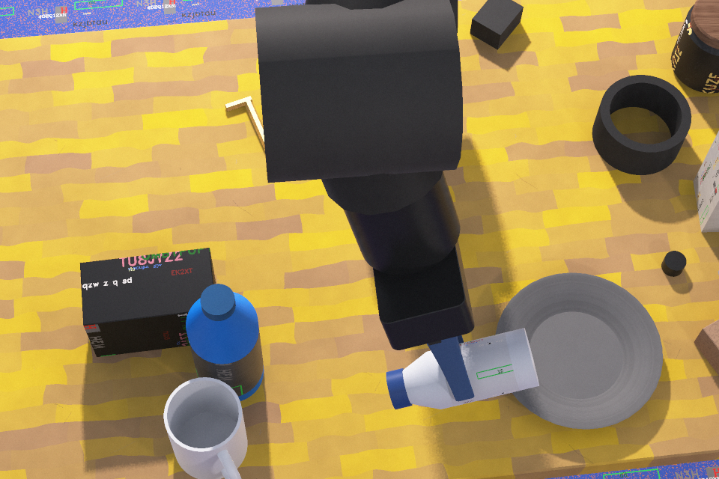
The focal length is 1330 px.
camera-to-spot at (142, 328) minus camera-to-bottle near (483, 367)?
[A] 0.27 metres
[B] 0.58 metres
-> [A] 0.27 metres
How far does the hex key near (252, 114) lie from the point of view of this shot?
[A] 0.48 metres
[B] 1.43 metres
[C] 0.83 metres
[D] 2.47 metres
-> [B] 1.43 metres
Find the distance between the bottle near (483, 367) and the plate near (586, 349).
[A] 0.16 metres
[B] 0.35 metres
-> [B] 0.35 metres
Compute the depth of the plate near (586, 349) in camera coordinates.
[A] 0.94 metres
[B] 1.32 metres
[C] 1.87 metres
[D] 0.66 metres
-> [B] 1.32 metres
